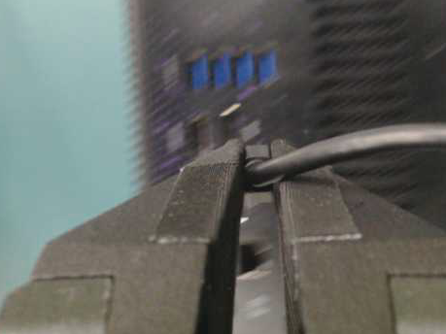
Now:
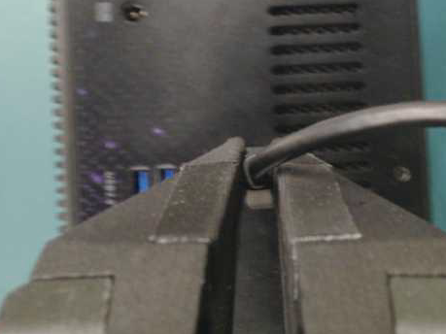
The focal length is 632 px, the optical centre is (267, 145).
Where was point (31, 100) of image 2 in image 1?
[117, 41]
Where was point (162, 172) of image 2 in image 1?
[209, 61]
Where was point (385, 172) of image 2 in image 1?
[407, 52]
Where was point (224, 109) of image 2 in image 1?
[261, 3]
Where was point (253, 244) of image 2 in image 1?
[289, 121]
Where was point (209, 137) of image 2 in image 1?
[248, 28]
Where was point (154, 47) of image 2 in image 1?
out of view
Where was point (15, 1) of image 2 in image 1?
out of view
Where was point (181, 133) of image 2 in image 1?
[224, 26]
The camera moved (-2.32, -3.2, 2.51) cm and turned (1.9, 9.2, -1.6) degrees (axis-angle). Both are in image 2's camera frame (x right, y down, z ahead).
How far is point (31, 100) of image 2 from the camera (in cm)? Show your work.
Match in image 1: (117, 41)
Lens distortion: small
Corrected for the turn = (117, 41) rotated by (-1.9, -9.2, 1.6) degrees = (9, 52)
Parallax in y = 52 - 100 = -48 px
Pixels from centre = 52 - 145 = -93 px
Depth = (focal length · move down - pixels from centre · move ahead) / parallax = (632 · (-3.2) - (-93) · 2.51) / (-48) = (-2022.4 - (-233.43)) / (-48) = -1788.97 / (-48) = 37.3 cm
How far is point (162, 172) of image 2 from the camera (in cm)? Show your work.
Match in image 1: (209, 61)
Lens distortion: small
Corrected for the turn = (209, 61) rotated by (-1.9, -9.2, 1.6) degrees = (107, 77)
Parallax in y = 77 - 172 = -95 px
Pixels from centre = 77 - 145 = -68 px
Depth = (focal length · move down - pixels from centre · move ahead) / parallax = (632 · (-3.2) - (-68) · 2.51) / (-95) = (-2022.4 - (-170.68)) / (-95) = -1851.72 / (-95) = 19.5 cm
